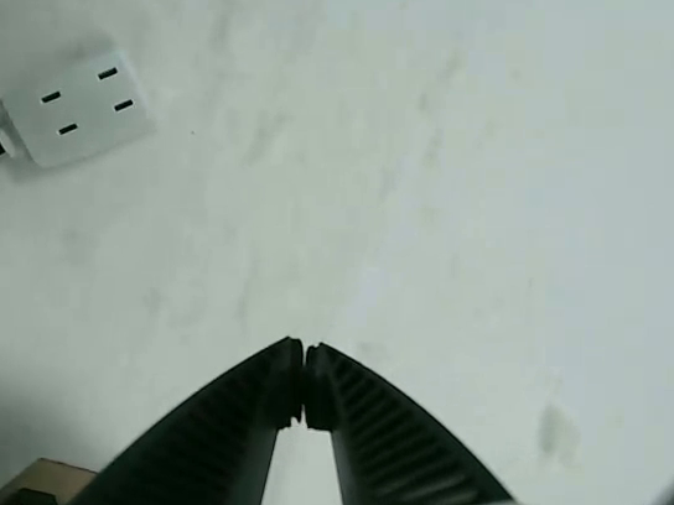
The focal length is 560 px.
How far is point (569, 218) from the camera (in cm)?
26.9
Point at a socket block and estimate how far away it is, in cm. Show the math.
Pixel: (77, 108)
Opposite edges: (21, 141), (134, 82)
Apparent size = √((134 − 21)² + (141 − 82)²) = 127 px
Physical size ≈ 4.5 cm
Depth = focal length × physical size / apparent size = 560 × 4.5 / 127 = 19.8 cm
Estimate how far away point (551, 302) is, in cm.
27.4
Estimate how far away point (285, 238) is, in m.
0.243
